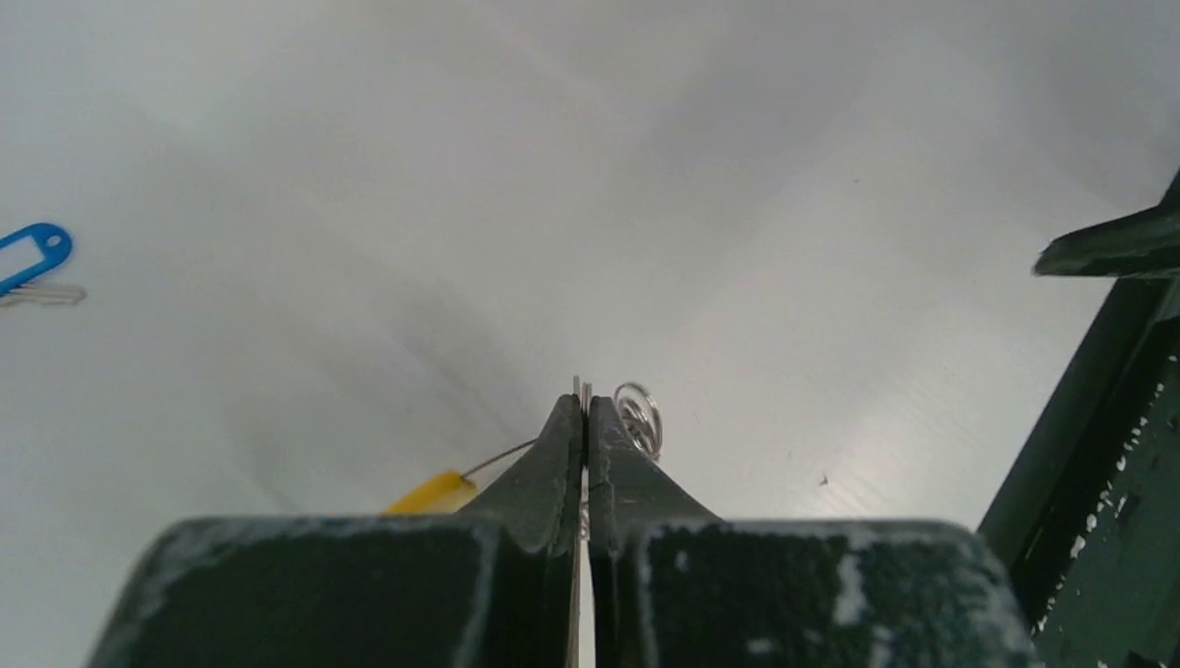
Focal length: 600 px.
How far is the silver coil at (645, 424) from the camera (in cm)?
25.8
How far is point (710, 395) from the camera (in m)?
0.27
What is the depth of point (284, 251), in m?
0.27
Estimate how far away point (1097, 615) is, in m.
0.26
